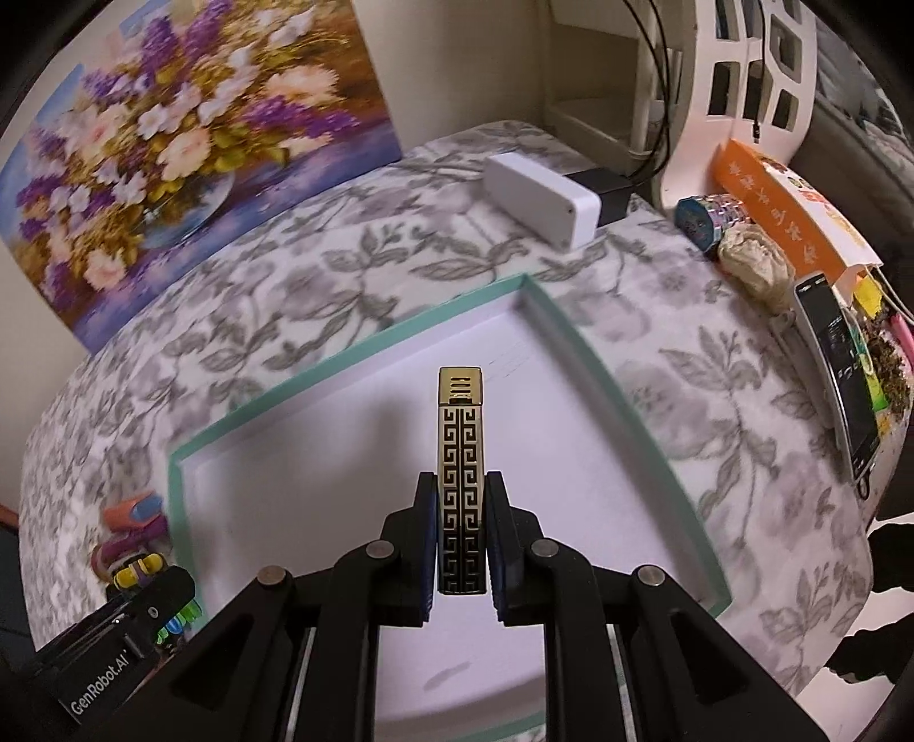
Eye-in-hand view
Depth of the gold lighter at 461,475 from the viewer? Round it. Roughly 11 cm.
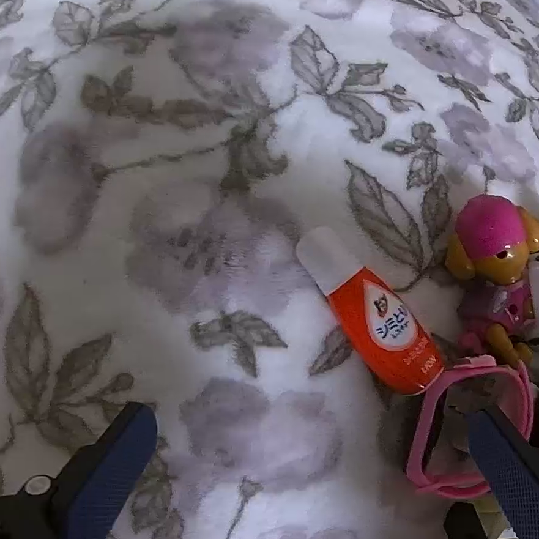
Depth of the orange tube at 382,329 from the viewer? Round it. Roughly 14 cm.
